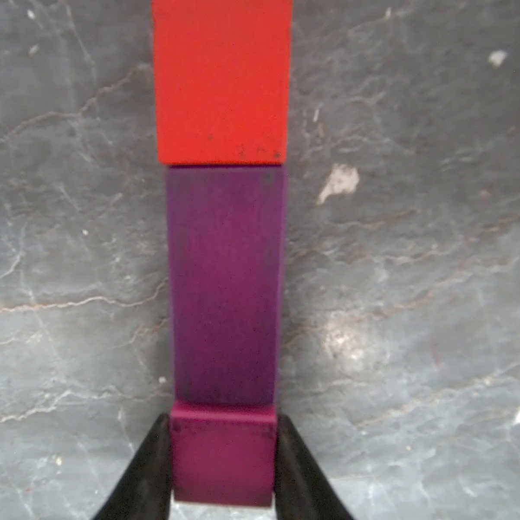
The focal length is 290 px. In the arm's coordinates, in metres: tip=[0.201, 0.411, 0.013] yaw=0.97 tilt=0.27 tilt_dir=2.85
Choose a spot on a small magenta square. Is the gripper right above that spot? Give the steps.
Small magenta square: at (223, 444)
Spot straight below the gripper: (231, 426)
Error right in the image ≈ -0.001 m
Error up in the image ≈ 0.008 m (as if seen from straight overhead; perspective puts the point's pixel below the landing spot)
Image right, in the arm's axes = (cos(yaw), sin(yaw)) = (cos(0.97), sin(0.97)) = (0.565, 0.825)
Image up, in the arm's axes = (-sin(yaw), cos(yaw)) = (-0.825, 0.565)
Move = error right · image right + error up · image up = -0.001 · (0.565, 0.825) + 0.008 · (-0.825, 0.565) = (-0.007, 0.004) m
Goal = tip + move = (0.201, 0.411) + (-0.007, 0.004) = (0.194, 0.415) m
Length of the move = √((-0.007)² + 0.004²) = 0.008 m
Lined up (within 0.02 m)? 0.008 < 0.02, so yes
